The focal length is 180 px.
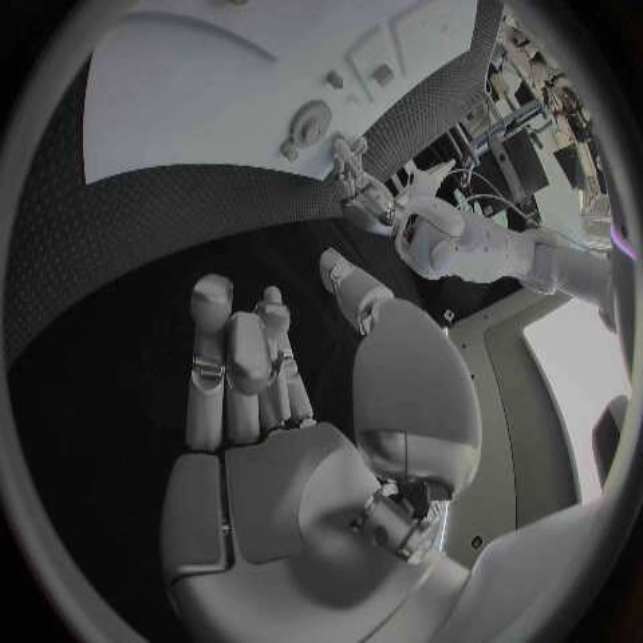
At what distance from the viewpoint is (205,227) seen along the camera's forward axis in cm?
23.0

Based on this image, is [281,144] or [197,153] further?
[281,144]

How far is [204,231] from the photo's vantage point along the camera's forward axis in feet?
0.768

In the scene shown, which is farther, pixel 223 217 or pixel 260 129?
pixel 223 217

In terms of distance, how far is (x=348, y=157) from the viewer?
25.8 cm

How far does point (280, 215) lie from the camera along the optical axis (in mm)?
368

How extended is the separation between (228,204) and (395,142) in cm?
42.9

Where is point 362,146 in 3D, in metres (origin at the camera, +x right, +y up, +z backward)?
(0.082, 0.250, -0.261)

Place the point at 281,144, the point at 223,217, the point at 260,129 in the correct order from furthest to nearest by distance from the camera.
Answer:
the point at 223,217
the point at 281,144
the point at 260,129

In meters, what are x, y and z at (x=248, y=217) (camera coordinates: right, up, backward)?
(-0.124, 0.150, -0.295)

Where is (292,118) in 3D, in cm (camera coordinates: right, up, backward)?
(-2.9, 19.3, -16.3)

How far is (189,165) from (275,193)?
174 millimetres

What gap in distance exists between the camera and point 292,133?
17.6 centimetres

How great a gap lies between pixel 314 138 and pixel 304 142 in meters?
0.013

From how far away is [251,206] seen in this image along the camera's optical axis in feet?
0.896

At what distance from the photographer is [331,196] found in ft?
1.497

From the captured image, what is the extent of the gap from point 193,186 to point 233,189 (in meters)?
0.064

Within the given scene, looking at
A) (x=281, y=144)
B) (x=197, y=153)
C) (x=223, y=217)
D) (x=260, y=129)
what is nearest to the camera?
(x=197, y=153)

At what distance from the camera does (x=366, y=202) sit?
31.6 centimetres

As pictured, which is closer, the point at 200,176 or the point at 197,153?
the point at 197,153

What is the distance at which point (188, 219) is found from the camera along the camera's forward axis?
0.624 feet

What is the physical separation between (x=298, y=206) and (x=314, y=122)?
0.224 meters

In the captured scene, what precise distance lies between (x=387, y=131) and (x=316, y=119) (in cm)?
24.3
